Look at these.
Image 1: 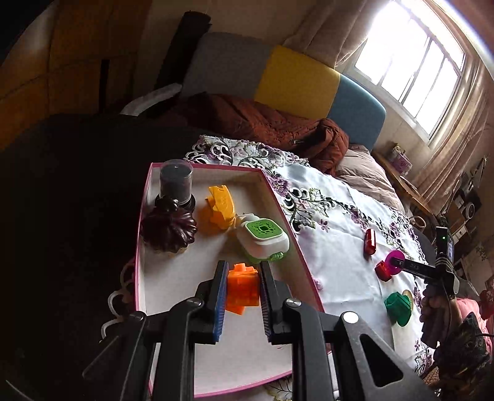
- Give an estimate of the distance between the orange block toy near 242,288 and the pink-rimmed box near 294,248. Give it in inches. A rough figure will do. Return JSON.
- {"value_in": 6}
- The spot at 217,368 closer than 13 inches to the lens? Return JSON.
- {"value": true}
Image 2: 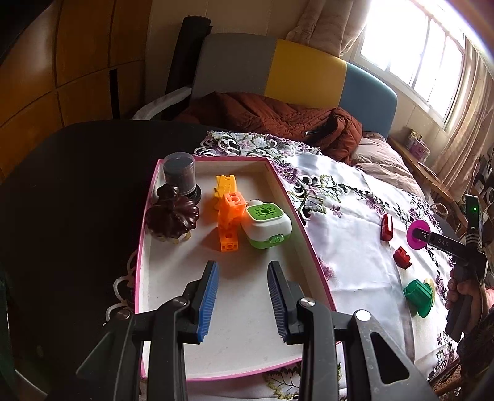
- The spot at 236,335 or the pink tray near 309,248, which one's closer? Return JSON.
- {"value": "spot at 236,335"}
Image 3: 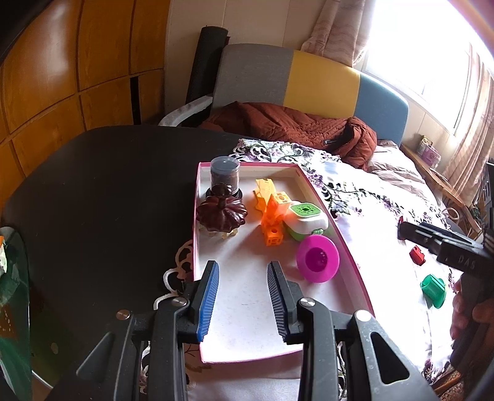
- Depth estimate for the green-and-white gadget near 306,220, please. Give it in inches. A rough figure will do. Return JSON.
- {"value_in": 9}
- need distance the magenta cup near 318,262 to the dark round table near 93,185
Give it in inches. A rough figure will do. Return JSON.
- {"value_in": 17}
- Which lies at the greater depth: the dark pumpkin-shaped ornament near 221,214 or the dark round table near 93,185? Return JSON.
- {"value": "dark round table"}
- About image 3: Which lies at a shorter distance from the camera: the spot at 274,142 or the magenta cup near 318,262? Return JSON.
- {"value": "magenta cup near 318,262"}
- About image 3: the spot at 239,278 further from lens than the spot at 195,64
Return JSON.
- {"value": false}
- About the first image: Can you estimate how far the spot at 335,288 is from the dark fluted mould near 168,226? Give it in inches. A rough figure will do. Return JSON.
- {"value_in": 10}
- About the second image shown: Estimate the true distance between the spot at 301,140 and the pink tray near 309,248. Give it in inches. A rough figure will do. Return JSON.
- {"value_in": 21}
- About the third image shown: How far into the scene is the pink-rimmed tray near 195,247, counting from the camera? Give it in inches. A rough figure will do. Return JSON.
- {"value_in": 8}
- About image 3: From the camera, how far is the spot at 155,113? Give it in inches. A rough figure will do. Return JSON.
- {"value_in": 44}
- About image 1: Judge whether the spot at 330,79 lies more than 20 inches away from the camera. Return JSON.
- {"value": true}
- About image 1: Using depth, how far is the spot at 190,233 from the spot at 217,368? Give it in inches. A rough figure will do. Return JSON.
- {"value_in": 6}
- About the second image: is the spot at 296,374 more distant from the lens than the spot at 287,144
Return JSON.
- {"value": false}
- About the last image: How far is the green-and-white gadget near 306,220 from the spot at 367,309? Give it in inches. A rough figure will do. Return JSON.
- {"value_in": 5}
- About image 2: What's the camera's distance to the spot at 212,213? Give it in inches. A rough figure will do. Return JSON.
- {"value_in": 10}
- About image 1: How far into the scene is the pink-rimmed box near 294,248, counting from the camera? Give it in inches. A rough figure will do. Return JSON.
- {"value_in": 9}
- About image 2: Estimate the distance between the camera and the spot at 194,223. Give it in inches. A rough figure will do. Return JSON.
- {"value_in": 8}
